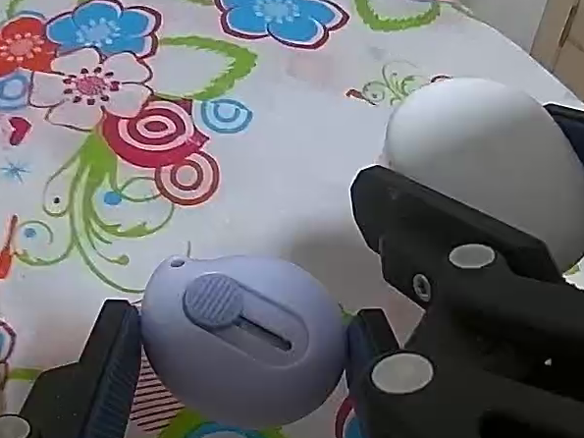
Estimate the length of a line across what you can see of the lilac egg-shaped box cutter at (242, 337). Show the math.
Physical size ≈ 3.5 cm
Opposite edges: (242, 255), (242, 427)
Apparent size = 427 - 255 = 172 px
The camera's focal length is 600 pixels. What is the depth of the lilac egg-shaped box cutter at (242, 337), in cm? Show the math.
Distance from the camera = focal length * physical size / apparent size = 600 * 3.5 / 172 = 12.2 cm
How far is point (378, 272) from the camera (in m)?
0.246
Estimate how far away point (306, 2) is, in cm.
38.4
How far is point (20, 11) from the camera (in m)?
0.380
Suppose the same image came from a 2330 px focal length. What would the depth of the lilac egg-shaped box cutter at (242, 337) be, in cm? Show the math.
Distance from the camera = focal length * physical size / apparent size = 2330 * 3.5 / 172 = 47.4 cm
